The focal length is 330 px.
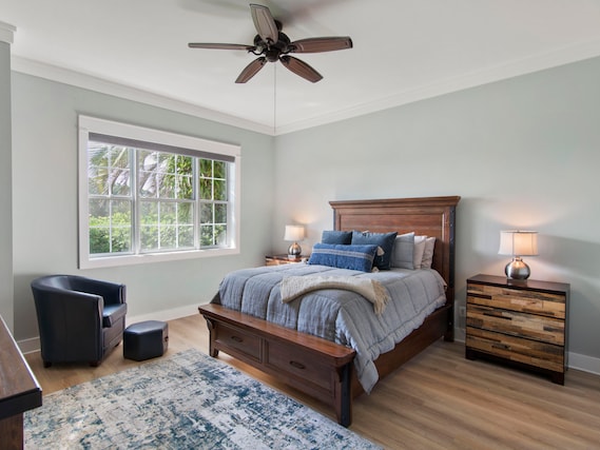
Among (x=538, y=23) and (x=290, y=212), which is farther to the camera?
(x=290, y=212)

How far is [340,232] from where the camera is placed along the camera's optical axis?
157 inches

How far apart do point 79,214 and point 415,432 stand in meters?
3.55

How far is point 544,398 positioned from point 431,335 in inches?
39.4

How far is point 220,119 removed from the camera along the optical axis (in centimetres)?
466

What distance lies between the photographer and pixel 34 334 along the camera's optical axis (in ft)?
10.2

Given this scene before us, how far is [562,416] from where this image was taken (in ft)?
7.46

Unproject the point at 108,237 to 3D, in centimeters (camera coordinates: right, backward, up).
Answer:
(-217, -370, -14)

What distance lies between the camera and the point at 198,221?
14.9ft

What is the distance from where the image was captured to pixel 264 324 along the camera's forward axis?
2.62 meters

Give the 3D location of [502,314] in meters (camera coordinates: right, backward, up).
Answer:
(1.74, -2.96, -0.77)

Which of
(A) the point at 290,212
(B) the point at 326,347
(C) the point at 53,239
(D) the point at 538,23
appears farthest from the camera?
(A) the point at 290,212

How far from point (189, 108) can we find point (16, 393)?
4.17m

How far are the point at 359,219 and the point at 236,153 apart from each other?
6.65 ft

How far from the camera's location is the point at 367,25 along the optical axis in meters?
2.57

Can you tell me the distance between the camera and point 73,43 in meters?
2.75

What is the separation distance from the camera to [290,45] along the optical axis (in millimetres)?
2409

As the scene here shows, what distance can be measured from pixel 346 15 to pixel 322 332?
2.27 meters

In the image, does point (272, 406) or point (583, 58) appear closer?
point (272, 406)

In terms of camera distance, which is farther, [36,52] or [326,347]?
[36,52]

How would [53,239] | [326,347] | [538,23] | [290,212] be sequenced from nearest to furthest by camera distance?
[326,347], [538,23], [53,239], [290,212]

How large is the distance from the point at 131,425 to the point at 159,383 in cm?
51

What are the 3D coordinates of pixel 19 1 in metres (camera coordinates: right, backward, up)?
(-1.93, -2.23, 1.54)
